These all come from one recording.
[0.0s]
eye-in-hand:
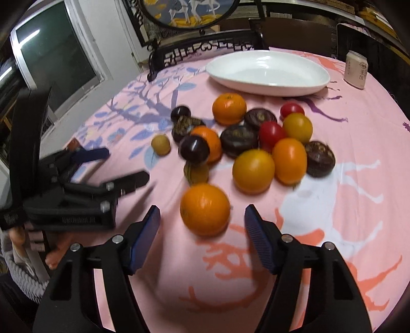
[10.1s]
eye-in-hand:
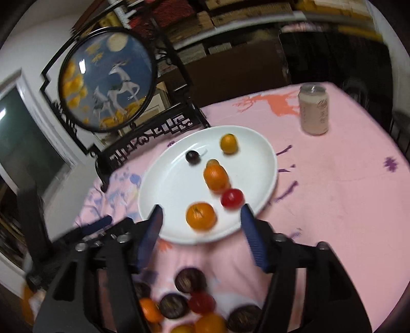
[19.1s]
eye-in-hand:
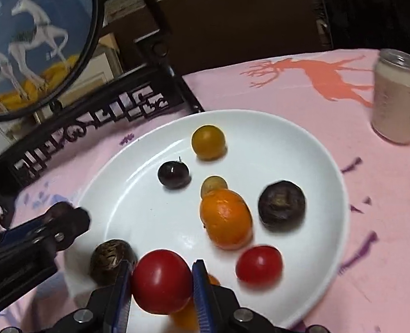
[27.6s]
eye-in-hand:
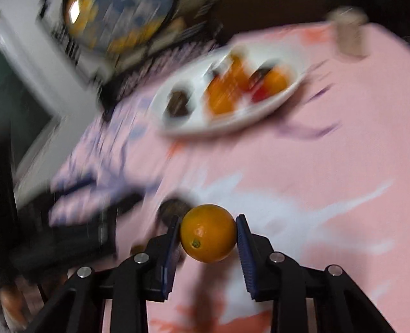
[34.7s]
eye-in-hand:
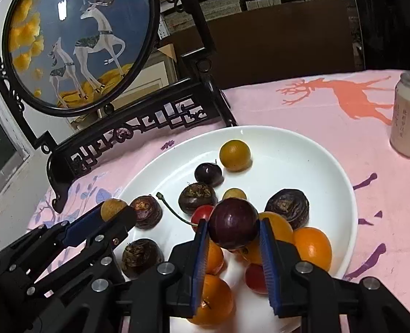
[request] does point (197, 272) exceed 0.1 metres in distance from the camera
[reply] No
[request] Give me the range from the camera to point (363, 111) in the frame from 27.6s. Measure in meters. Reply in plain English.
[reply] It's about 0.166 metres away.
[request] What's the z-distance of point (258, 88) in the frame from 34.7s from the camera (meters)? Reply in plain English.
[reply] Point (258, 88) in the frame from 34.7s sits about 0.433 metres away.
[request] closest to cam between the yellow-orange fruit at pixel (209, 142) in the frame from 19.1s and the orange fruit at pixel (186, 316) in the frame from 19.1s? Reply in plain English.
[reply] It looks like the orange fruit is nearer.
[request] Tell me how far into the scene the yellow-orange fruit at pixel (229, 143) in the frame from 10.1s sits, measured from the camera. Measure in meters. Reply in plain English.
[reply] 0.290 metres.
